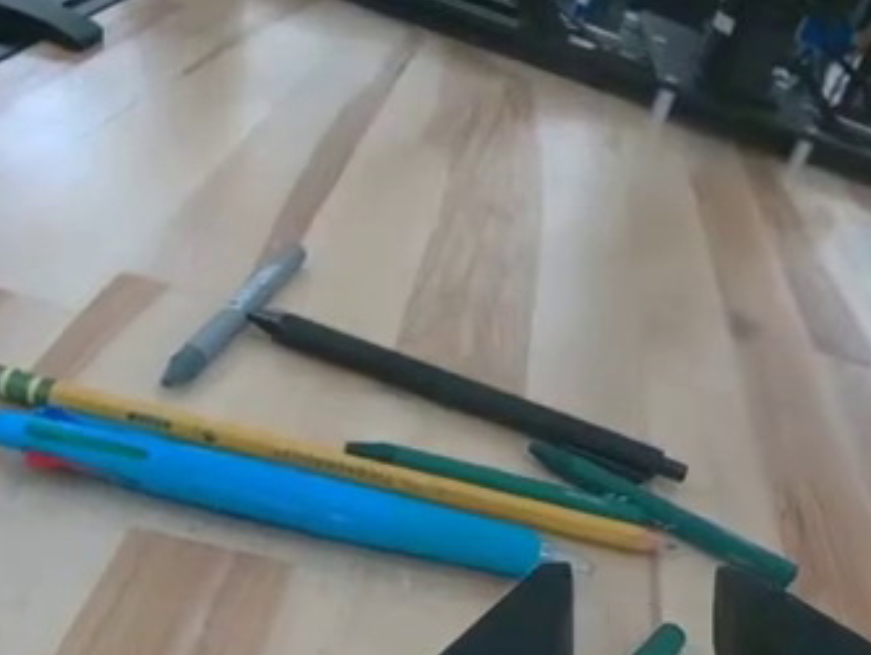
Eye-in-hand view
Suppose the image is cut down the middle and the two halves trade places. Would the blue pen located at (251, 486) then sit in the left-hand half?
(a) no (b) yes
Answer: (a)
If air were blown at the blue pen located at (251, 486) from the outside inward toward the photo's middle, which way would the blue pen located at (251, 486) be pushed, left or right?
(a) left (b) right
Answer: (b)
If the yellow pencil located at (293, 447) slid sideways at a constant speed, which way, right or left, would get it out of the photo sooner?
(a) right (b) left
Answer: (b)
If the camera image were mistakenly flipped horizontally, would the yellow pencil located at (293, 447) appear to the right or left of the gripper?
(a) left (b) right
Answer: (b)
